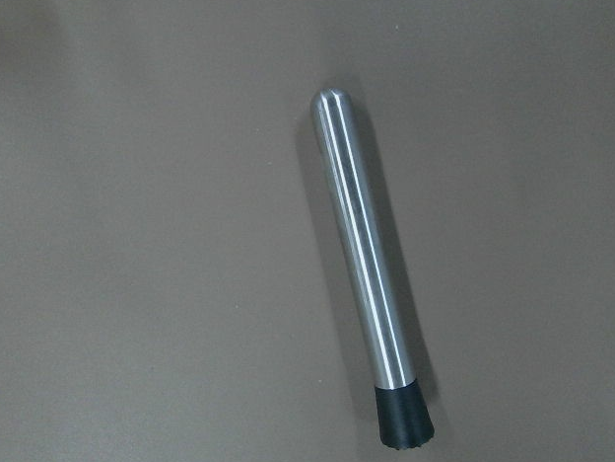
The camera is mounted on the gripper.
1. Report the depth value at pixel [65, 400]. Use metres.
0.275 metres
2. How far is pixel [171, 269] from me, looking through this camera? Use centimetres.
27.3 centimetres
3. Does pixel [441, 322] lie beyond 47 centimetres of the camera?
no
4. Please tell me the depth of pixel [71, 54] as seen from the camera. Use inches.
10.3 inches
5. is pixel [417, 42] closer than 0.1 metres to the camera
no
